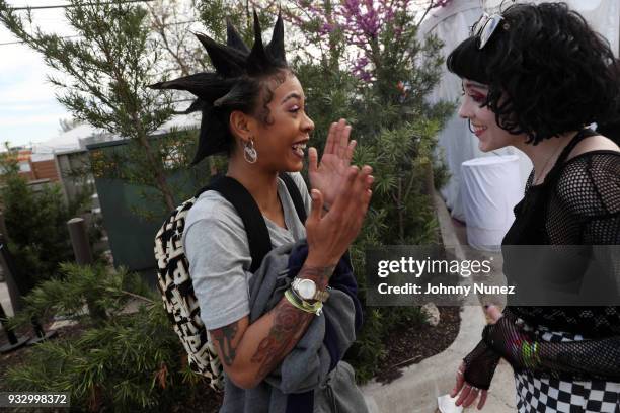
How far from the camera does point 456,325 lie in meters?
3.60

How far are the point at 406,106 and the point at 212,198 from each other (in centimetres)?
351

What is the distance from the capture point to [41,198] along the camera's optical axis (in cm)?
509

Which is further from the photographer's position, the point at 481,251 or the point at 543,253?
the point at 481,251

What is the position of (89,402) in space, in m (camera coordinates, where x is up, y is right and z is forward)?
(-1.13, -1.27, 2.39)

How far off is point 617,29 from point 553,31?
191 inches

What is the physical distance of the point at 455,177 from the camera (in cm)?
724

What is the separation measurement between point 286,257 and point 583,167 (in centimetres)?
88

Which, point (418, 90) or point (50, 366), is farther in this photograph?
point (418, 90)

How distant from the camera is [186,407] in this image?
2.74 metres

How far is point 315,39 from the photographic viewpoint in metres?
3.94

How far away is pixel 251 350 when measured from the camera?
1102 millimetres

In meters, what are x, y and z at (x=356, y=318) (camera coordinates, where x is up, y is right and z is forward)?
(-0.39, 0.16, 1.45)

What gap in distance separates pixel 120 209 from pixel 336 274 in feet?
13.9

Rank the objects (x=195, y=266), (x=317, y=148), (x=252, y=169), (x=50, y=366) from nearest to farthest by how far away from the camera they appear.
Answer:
(x=195, y=266) < (x=252, y=169) < (x=50, y=366) < (x=317, y=148)

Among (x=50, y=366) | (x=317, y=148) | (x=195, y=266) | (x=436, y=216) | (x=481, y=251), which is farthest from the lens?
(x=481, y=251)

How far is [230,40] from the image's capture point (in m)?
1.49

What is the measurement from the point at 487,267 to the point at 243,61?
4.85 meters

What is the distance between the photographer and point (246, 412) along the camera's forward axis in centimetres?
126

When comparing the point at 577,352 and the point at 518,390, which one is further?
the point at 518,390

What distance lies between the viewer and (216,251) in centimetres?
113

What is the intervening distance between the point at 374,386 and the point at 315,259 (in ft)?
6.91

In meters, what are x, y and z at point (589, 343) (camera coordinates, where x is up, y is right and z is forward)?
(-0.40, 0.81, 1.21)
